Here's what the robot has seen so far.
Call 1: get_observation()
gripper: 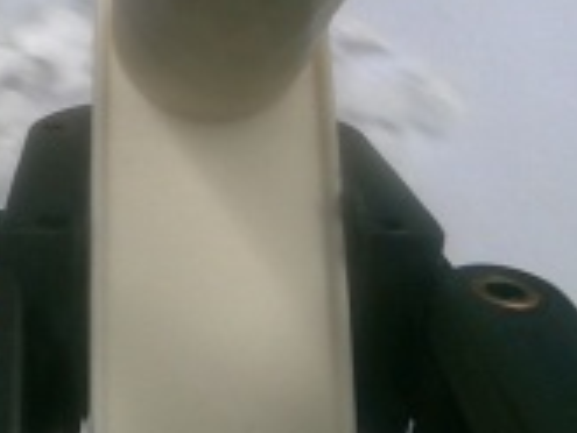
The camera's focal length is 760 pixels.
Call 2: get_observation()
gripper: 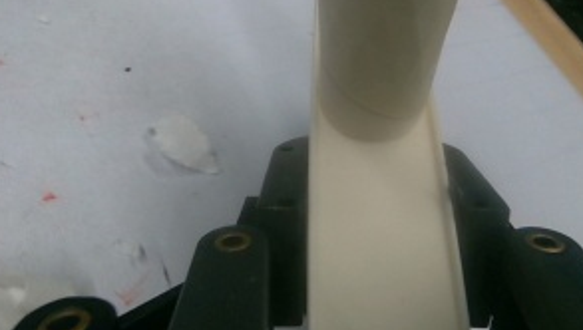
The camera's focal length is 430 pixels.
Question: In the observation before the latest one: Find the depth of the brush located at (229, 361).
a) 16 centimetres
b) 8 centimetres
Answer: b)

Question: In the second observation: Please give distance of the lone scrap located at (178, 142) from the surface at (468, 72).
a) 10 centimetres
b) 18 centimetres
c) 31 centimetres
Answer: b)

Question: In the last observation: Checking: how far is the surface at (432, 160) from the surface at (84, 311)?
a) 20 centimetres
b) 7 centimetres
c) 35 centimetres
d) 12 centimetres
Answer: b)

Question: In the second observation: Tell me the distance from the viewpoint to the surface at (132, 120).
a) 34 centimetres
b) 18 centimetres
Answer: b)

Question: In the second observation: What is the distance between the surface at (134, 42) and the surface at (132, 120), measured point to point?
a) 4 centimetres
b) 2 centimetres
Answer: a)

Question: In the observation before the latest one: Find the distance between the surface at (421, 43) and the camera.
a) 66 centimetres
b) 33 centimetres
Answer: b)

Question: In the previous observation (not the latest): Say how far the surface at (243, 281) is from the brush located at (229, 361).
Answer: 1 centimetre

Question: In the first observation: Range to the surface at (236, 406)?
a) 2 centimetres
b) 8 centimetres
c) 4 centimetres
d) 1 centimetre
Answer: b)

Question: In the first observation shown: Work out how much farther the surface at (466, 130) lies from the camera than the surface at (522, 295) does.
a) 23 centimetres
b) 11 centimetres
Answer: a)

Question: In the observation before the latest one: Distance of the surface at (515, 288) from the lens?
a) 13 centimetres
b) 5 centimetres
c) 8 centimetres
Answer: c)

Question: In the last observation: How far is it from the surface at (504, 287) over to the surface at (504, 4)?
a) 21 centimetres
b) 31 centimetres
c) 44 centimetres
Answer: b)

